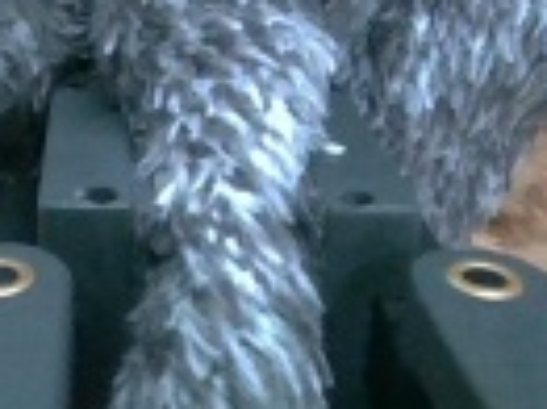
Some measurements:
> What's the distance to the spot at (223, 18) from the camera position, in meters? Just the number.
0.092
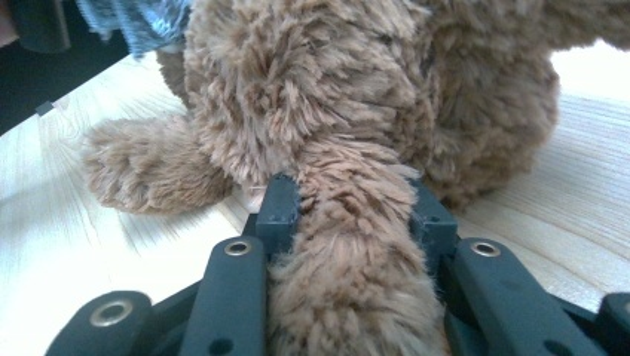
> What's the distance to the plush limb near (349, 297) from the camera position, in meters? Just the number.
0.061
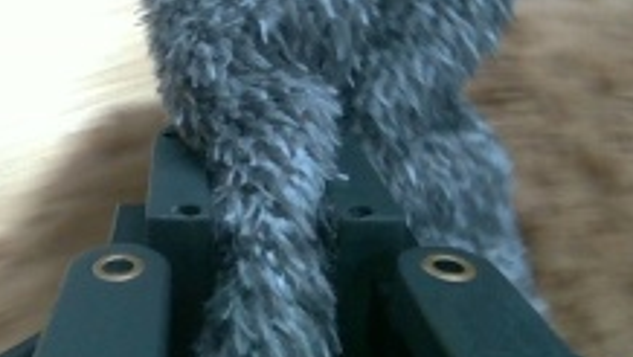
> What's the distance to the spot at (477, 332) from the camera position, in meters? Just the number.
0.069
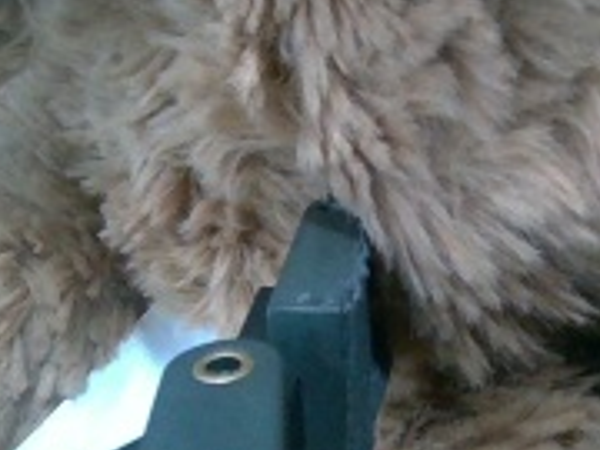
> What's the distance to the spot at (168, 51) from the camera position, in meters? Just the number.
0.097
